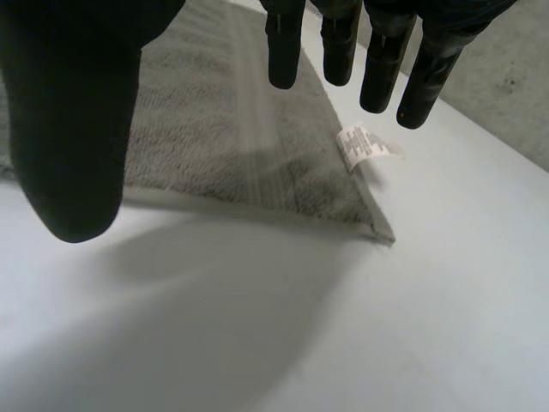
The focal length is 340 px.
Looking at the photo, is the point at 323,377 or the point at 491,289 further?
the point at 491,289

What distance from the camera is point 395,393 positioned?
19.5 cm

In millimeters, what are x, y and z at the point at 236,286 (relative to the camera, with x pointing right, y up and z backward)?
(-21, -50, -204)

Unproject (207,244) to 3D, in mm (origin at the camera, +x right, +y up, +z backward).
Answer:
(-41, -26, -216)

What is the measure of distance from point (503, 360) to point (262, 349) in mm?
184

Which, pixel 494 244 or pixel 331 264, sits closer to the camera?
pixel 331 264

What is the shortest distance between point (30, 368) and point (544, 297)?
387 mm

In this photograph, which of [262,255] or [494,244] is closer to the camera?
[262,255]

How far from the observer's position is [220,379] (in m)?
0.168

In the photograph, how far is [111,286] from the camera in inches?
7.03

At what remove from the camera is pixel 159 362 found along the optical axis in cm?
16.3

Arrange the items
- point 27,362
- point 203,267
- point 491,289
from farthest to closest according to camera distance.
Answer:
point 491,289, point 203,267, point 27,362

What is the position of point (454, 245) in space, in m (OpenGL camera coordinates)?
(0.167, -0.038, -0.307)

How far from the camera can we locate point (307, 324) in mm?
204

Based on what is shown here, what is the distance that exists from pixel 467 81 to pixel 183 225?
572 millimetres

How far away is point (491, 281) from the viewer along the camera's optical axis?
0.960ft

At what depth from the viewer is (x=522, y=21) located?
0.505 meters

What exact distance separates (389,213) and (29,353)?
0.273 m

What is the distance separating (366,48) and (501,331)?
56.3 centimetres

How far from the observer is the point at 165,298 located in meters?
0.184

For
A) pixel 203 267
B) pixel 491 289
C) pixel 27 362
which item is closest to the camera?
pixel 27 362

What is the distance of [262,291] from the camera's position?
207 millimetres

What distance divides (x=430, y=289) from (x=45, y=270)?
257 mm
